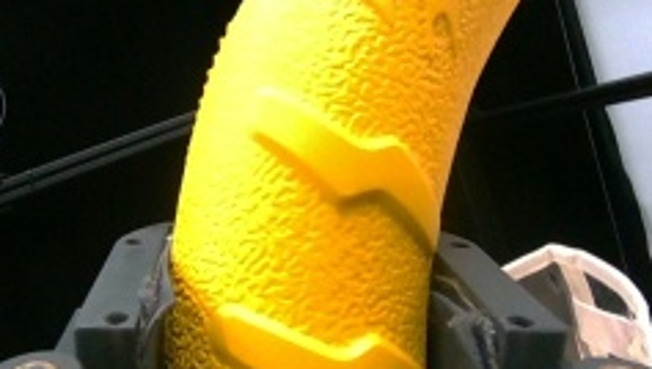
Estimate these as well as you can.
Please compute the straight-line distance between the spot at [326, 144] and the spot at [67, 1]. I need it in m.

1.217

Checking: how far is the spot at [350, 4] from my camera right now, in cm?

7.9

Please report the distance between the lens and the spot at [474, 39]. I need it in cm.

8.7

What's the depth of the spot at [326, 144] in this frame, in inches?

3.0

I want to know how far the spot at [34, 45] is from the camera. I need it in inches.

43.2

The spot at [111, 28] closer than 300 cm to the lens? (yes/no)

Yes

